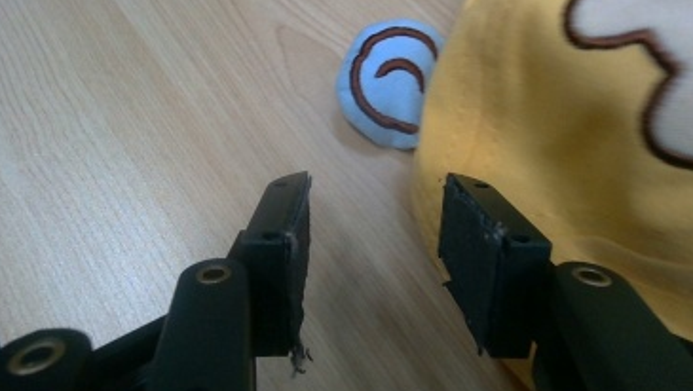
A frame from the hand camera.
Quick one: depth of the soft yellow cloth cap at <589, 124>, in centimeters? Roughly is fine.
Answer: It's 13 cm away.
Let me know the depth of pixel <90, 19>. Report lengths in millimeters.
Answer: 159 mm, roughly.
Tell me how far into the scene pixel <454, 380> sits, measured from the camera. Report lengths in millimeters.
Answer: It's about 116 mm away.
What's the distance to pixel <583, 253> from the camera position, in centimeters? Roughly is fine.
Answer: Estimated at 12 cm.
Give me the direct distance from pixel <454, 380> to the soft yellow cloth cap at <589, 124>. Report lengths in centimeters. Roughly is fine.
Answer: I get 9 cm.
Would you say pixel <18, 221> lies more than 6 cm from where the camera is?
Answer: Yes.
